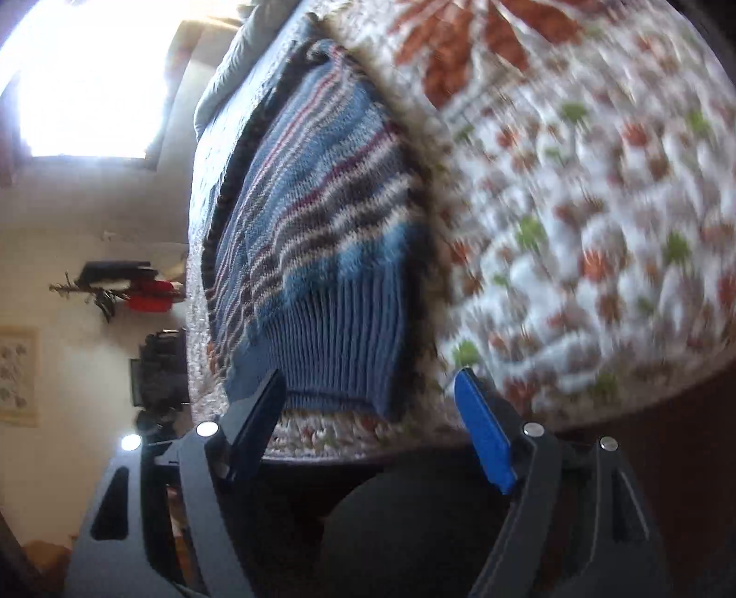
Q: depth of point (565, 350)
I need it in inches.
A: 3.6 inches
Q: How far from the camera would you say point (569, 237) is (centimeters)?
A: 9.0 centimeters
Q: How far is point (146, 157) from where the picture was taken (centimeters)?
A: 163.4 centimeters
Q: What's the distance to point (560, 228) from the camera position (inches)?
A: 3.7 inches
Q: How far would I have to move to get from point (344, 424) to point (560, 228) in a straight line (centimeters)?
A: 19.0 centimeters
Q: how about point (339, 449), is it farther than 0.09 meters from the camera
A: yes
